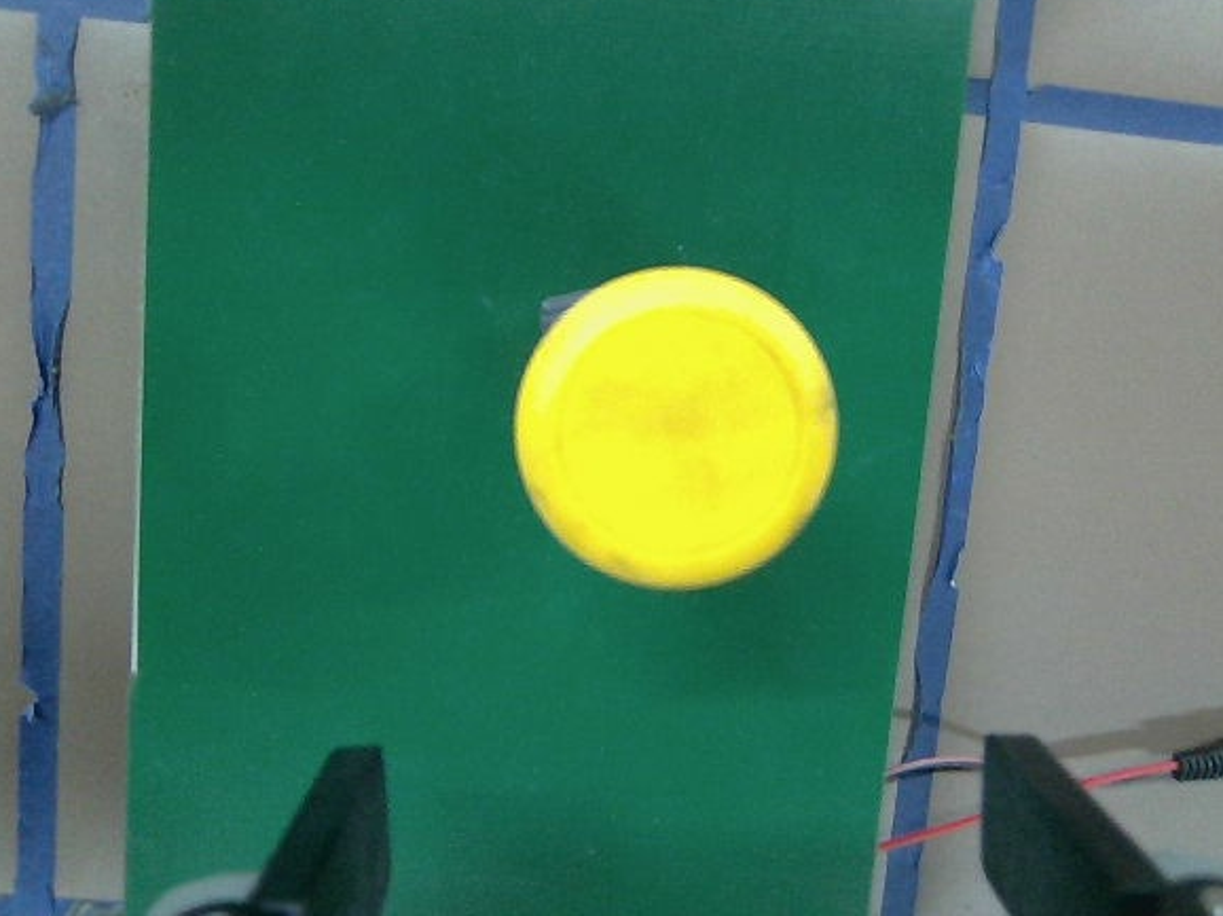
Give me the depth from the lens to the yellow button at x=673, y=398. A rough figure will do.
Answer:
14 centimetres.
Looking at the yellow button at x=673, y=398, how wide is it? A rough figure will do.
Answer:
5 centimetres.
